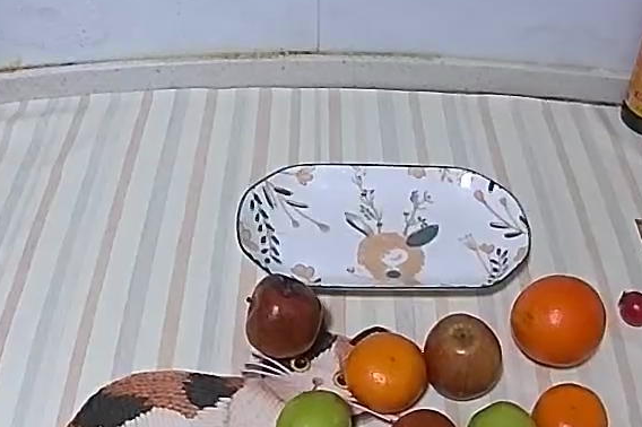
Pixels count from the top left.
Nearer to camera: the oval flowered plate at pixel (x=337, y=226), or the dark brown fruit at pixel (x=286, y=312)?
the dark brown fruit
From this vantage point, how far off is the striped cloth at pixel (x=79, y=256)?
0.675 m
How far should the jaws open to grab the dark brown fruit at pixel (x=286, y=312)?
0.061 m
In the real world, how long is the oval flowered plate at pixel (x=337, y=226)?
0.282 m
